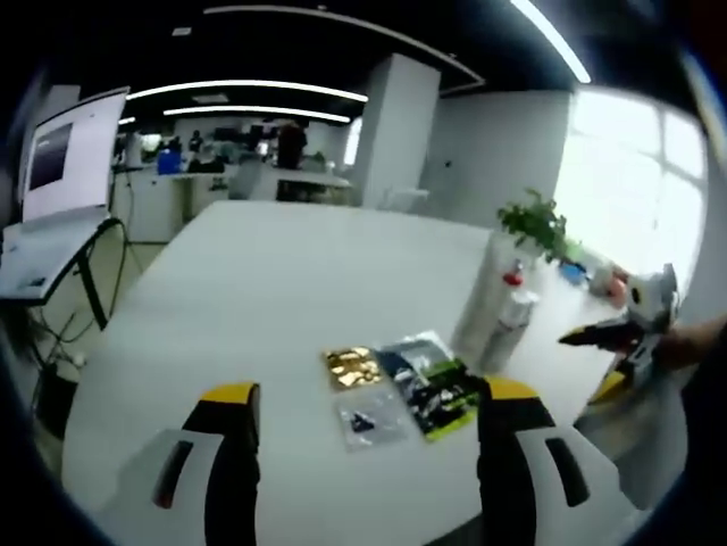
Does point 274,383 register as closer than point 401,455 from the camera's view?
No

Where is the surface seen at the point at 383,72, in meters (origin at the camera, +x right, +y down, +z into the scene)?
(0.185, -2.611, 2.362)

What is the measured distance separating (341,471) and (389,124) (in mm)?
3134

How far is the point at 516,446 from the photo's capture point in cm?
5.2

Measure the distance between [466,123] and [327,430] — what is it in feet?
12.485

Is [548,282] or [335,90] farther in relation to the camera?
[335,90]

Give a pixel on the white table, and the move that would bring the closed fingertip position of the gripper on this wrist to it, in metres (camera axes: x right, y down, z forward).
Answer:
(273, 295), offset (-0.162, -0.011, 0.267)

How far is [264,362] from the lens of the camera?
260mm

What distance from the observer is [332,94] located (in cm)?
433.1

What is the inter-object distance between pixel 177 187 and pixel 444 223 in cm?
246.3

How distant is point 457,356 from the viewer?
1.099 feet

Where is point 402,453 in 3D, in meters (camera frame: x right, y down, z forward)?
(0.033, 0.178, 0.187)

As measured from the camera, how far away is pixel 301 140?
11.608 ft

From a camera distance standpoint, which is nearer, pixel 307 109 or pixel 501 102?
pixel 501 102

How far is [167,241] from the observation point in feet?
6.333

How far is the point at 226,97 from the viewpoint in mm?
3407

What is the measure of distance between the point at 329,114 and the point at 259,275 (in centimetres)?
542.3

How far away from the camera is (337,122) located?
4.427 m
